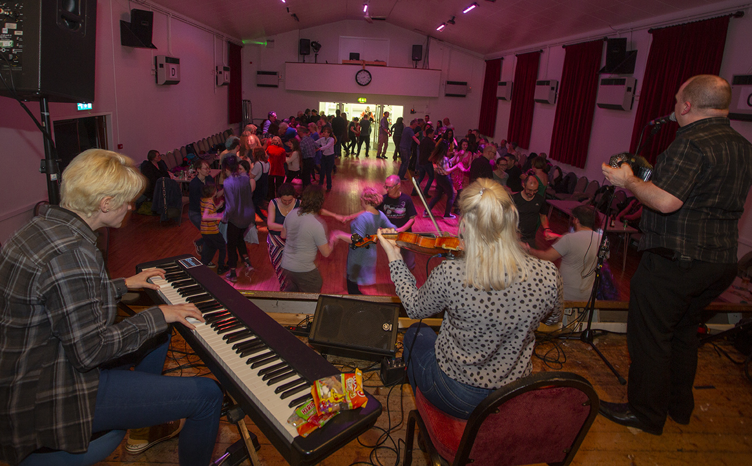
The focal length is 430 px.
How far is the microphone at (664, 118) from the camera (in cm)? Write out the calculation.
Edge pixels: (647, 124), (675, 117)
Real span parallel to the image plane: about 16.7 cm
Apparent span = sqrt((675 - 647)^2 + (124 - 117)^2) = 29 px
Depth = focal length * real span / apparent span = 430 * 16.7 / 29 = 247.6 cm
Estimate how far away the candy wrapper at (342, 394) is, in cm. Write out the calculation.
Edge pixels: (311, 393), (362, 379)
Real span parallel to the image plane: about 17.3 cm
Apparent span = sqrt((362 - 311)^2 + (393 - 379)^2) = 53 px
Depth = focal length * real span / apparent span = 430 * 17.3 / 53 = 140.4 cm
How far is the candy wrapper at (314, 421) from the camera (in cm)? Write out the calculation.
Edge pixels: (304, 437), (333, 412)
Real span parallel to the image plane: about 12.2 cm
Apparent span = sqrt((333 - 304)^2 + (437 - 412)^2) = 38 px
Depth = focal length * real span / apparent span = 430 * 12.2 / 38 = 138.1 cm
